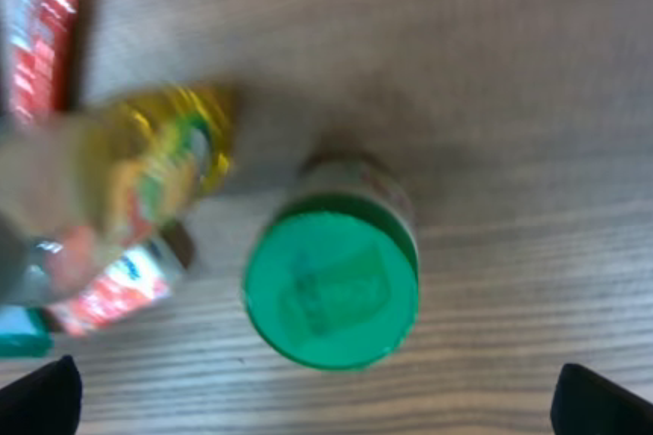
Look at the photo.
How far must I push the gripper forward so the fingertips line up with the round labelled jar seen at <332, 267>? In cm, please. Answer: Around 7.8 centimeters to go.
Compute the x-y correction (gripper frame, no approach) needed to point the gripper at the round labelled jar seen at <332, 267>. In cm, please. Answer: Go 0.5 centimeters to the right and 2.1 centimeters down.
